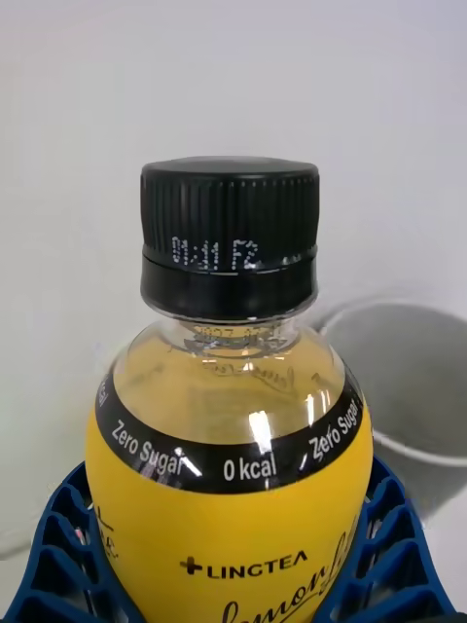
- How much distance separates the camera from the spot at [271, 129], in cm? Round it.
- 33 cm
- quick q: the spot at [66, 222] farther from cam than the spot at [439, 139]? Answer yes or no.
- No
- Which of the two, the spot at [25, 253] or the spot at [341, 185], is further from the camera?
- The spot at [341, 185]
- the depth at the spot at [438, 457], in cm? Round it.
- 32 cm
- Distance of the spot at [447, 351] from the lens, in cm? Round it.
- 45 cm
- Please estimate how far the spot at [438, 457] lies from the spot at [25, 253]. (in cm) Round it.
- 37 cm
